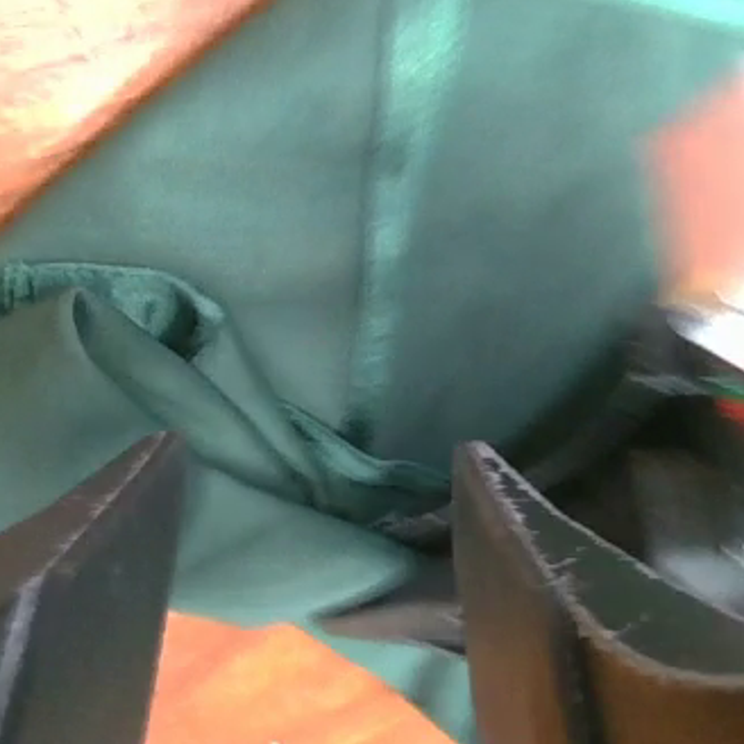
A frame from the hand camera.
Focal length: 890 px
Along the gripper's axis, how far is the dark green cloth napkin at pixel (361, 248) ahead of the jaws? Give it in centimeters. 7.3 centimeters
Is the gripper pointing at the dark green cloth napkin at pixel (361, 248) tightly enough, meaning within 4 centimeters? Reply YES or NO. YES
